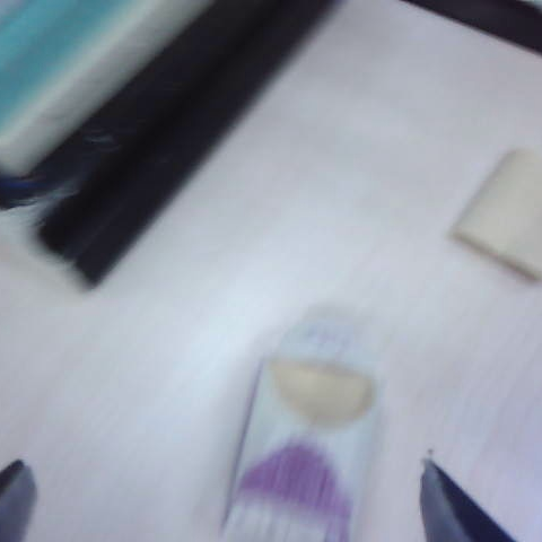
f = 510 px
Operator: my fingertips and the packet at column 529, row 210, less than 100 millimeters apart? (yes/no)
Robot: No.
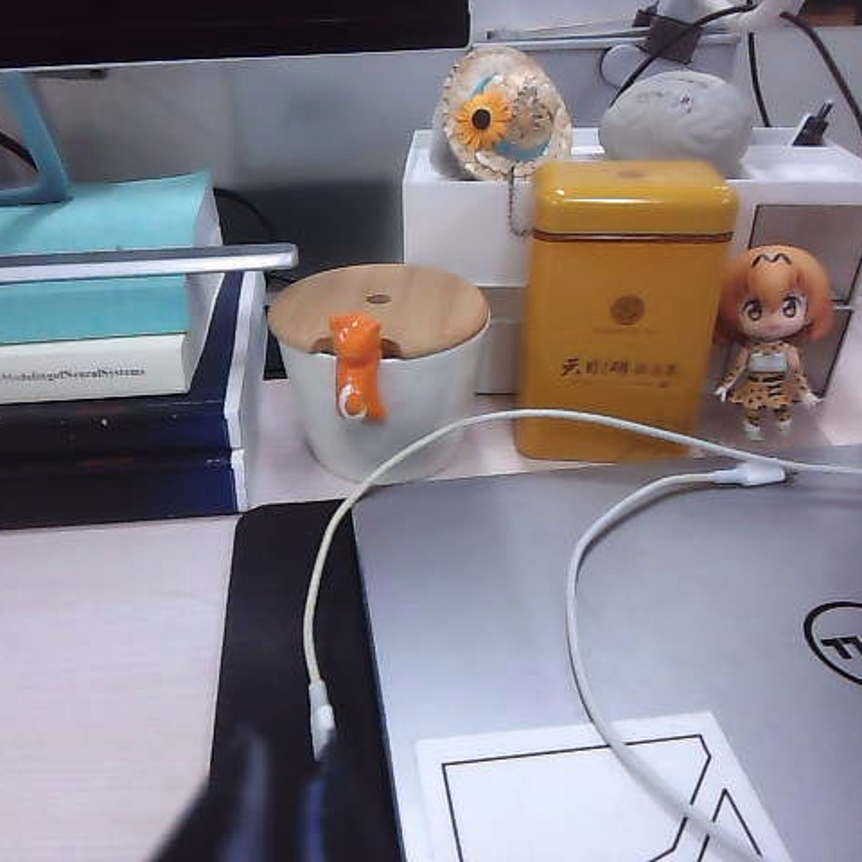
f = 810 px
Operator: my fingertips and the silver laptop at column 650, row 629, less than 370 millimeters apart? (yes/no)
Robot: Yes.
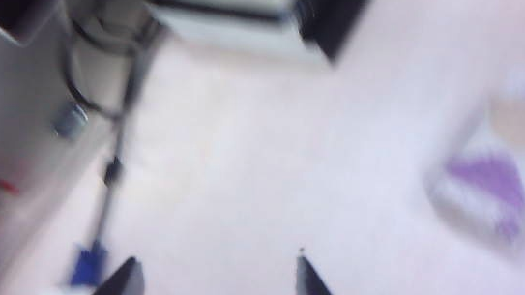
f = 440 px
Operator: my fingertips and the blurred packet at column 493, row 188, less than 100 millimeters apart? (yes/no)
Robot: No.
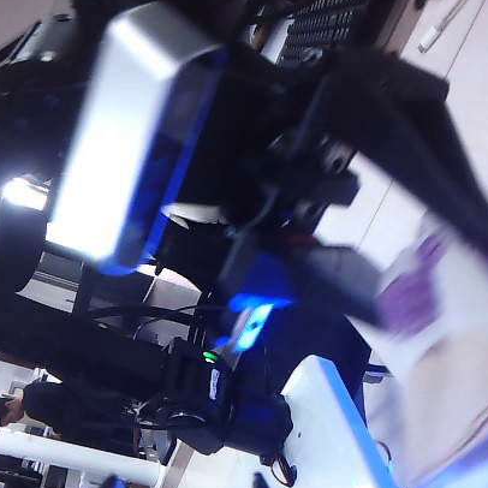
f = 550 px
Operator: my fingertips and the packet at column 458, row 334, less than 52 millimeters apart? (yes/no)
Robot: No.
